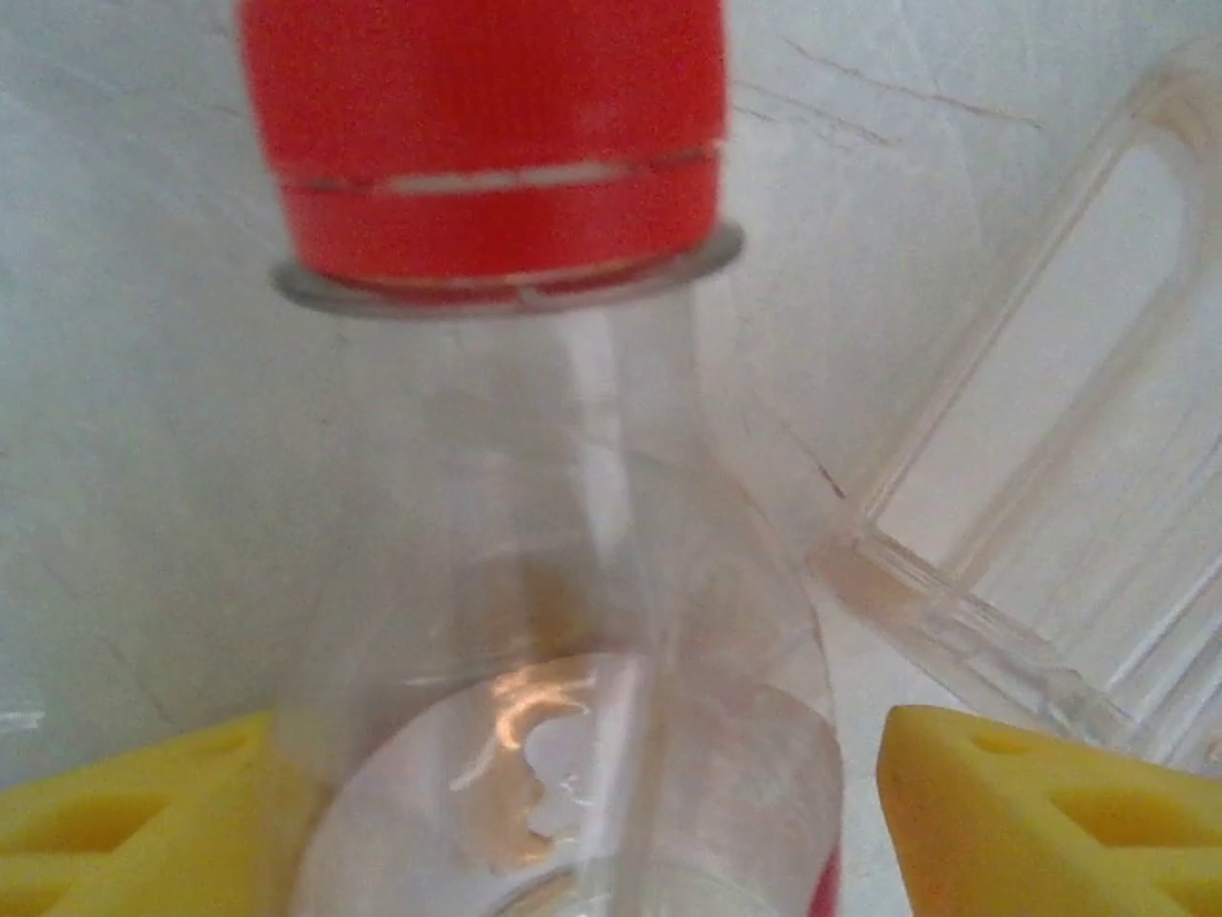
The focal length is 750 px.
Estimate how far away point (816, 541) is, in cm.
12.4
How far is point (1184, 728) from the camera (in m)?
0.216
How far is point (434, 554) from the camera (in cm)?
9.2
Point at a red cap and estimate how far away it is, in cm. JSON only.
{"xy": [487, 134], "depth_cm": 7.3}
